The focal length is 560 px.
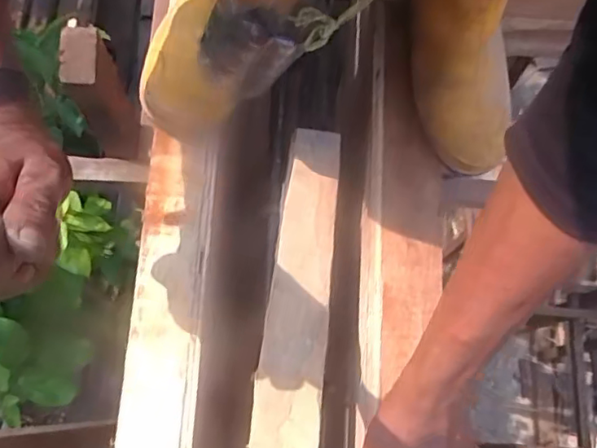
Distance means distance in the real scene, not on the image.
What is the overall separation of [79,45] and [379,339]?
1.803 ft

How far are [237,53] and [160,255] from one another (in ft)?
0.638

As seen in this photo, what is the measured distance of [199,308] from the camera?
50.5cm

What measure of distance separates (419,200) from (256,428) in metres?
0.263

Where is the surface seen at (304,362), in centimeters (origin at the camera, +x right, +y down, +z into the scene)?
(0.6, 13.0, 51.4)

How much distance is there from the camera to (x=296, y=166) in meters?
0.571

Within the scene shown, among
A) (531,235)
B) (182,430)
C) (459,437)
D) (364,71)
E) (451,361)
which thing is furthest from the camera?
(364,71)

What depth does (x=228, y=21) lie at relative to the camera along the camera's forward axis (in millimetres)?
420

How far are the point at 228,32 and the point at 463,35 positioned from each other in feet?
0.698

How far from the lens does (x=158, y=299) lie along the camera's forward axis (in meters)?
0.503

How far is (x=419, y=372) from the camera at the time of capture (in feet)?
1.295

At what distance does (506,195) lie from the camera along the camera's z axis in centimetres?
36.6

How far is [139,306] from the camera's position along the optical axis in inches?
19.76

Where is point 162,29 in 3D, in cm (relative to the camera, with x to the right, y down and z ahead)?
(-12.9, -18.2, 55.6)

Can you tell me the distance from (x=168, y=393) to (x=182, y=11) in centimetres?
35.2

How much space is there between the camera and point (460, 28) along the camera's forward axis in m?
0.505

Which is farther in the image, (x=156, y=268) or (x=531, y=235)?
(x=156, y=268)

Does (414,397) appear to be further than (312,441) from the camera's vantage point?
No

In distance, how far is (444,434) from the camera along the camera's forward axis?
409 mm

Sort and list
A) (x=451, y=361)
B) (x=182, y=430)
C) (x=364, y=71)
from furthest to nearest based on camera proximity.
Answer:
(x=364, y=71), (x=182, y=430), (x=451, y=361)

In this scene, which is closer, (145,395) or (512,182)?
(512,182)

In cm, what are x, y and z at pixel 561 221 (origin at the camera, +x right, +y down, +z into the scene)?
(15.0, 0.0, 32.4)

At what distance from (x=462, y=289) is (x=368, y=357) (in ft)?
0.498
